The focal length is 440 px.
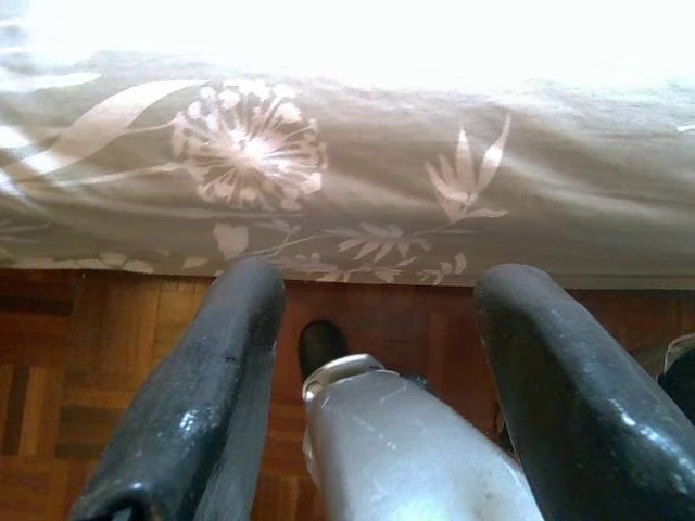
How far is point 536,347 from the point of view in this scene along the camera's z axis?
0.241 ft

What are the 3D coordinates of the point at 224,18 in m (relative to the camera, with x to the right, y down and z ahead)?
(-0.070, -0.138, 0.248)

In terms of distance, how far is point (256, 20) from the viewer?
0.248 meters

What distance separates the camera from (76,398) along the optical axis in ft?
2.087

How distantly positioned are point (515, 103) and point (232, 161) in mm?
167

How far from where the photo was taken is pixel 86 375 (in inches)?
25.15

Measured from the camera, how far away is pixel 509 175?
0.848 feet

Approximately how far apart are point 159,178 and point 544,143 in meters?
0.231

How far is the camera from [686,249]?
298 mm

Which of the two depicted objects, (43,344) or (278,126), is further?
(43,344)

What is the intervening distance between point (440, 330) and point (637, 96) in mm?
465

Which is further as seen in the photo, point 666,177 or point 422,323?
point 422,323

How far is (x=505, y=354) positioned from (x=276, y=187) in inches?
8.16

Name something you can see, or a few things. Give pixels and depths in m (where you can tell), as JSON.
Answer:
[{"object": "silver limb segment", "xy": [402, 444]}, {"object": "floral sheet", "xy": [327, 185], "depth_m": 0.268}]

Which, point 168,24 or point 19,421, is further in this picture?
point 19,421

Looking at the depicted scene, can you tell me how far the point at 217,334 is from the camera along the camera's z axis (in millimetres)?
67

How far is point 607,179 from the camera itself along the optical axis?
0.258 metres

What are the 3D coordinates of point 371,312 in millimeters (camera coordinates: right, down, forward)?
(38, 80, 661)
